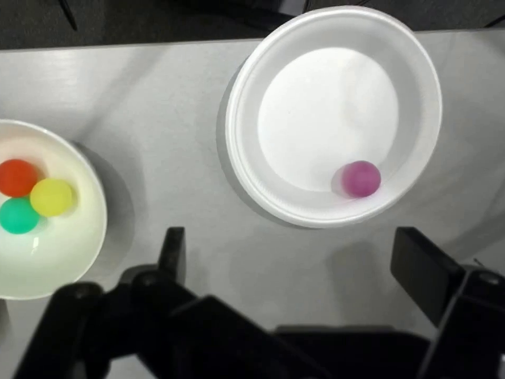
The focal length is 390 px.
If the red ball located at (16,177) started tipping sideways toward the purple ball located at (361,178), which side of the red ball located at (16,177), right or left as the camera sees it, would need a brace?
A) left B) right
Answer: B)
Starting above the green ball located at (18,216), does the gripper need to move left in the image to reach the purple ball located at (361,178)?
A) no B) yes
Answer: A)
